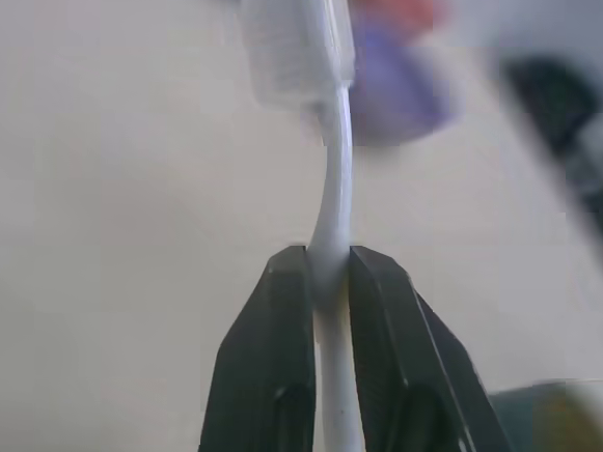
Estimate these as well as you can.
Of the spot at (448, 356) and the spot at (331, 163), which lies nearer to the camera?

the spot at (448, 356)

